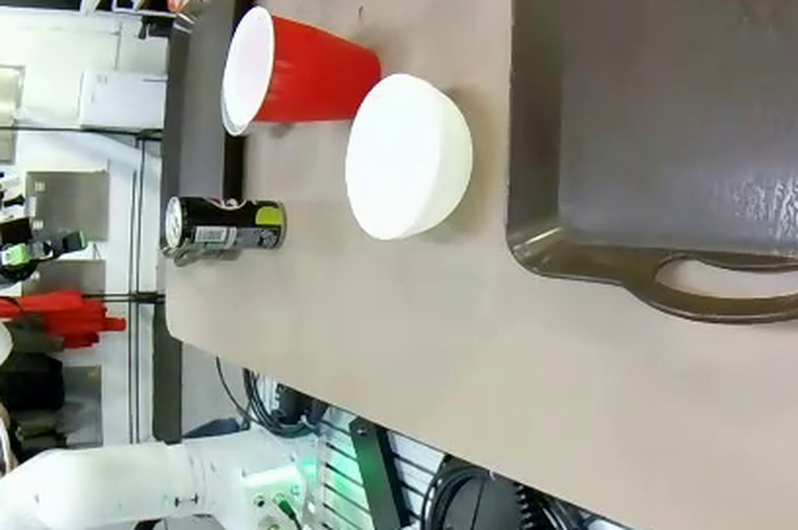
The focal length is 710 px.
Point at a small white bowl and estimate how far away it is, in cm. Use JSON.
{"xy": [408, 152], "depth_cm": 45.4}
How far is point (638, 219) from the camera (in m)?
0.353
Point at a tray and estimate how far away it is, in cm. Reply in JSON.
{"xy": [756, 65], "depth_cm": 28.2}
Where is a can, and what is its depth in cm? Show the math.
Location: (201, 225)
Edge pixels: (166, 223), (283, 229)
Size in pixels = sqrt((283 - 166)^2 + (229 - 223)^2) = 117 px
Actual size ≈ 12.0 cm
Depth = focal length * actual size / size in pixels = 710 * 12.0 / 117 = 72.8 cm
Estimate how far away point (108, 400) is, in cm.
436.1
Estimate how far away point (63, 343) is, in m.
3.949
